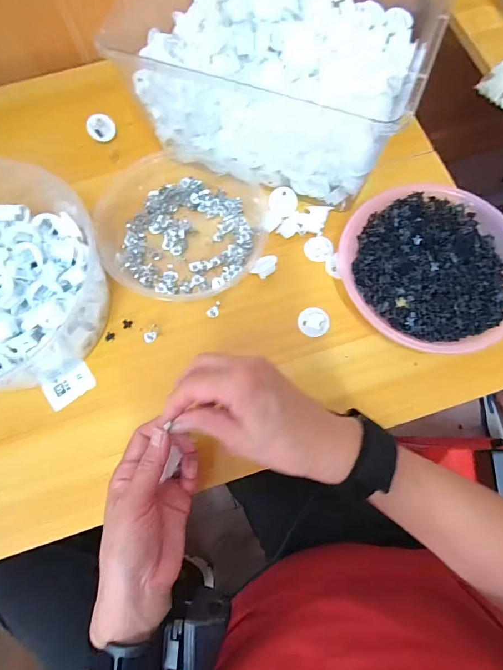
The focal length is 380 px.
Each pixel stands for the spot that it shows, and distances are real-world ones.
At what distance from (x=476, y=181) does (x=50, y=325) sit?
1.11 meters

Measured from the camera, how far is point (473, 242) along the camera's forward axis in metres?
0.41

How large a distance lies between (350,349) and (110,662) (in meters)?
0.32

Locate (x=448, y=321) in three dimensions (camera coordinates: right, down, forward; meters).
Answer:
(0.202, -0.014, 0.385)

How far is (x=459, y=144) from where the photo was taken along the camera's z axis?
99.3 centimetres

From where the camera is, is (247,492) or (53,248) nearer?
(53,248)

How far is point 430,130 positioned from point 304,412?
1.04m

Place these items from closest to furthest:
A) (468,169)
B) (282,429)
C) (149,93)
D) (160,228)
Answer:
(282,429) < (149,93) < (160,228) < (468,169)

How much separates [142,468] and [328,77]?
0.46 m

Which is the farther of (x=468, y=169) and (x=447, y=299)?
(x=468, y=169)

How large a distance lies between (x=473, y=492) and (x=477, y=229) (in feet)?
0.97

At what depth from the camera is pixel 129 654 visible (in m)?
0.26

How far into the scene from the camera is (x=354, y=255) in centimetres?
41.4

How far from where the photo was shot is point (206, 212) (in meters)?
0.46

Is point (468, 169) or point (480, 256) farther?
point (468, 169)

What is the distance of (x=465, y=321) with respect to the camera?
381mm

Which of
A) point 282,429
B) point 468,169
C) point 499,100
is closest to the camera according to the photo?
point 282,429

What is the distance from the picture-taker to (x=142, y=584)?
0.27 m

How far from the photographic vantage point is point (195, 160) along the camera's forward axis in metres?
0.47

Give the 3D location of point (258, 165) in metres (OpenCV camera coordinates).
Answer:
(0.009, -0.194, 0.436)

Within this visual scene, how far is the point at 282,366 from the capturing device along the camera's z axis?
402 millimetres

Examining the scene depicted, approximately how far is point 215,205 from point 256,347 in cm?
18.5

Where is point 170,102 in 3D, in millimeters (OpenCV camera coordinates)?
(-84, -242, 400)
